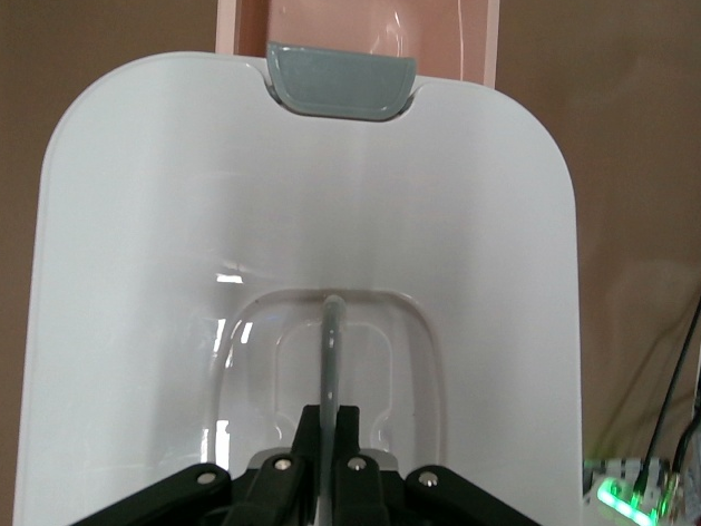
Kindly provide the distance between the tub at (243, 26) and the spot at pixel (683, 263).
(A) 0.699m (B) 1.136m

(A)

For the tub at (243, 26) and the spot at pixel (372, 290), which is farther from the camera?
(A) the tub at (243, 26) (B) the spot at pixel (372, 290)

(A)

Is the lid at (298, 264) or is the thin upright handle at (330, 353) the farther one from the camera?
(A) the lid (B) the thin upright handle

(A)

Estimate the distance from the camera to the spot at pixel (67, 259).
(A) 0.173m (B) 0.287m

(A)

